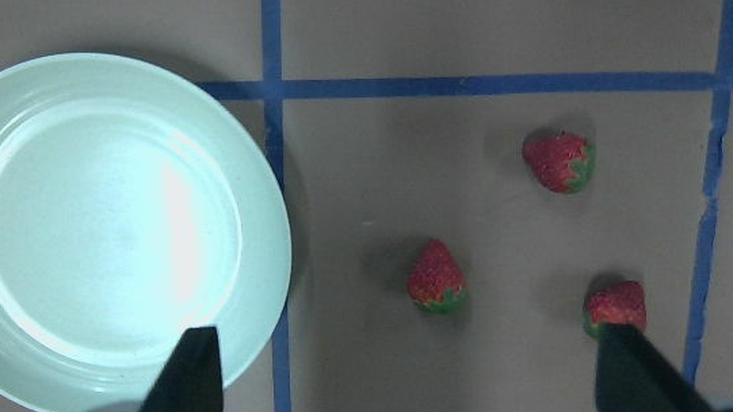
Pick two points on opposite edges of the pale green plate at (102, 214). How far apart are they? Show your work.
True span ~ 18.9 cm
Opposite edges: (103, 54), (103, 403)
Apparent span = 403 - 54 = 349 px
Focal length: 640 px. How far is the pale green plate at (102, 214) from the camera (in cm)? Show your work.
Depth = focal length * true span / apparent span = 640 * 18.9 / 349 = 34.7 cm
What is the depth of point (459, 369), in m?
0.367
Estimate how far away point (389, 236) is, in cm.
34.8
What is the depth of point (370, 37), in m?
0.323
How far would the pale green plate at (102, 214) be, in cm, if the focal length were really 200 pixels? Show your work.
Depth = focal length * true span / apparent span = 200 * 18.9 / 349 = 10.8 cm
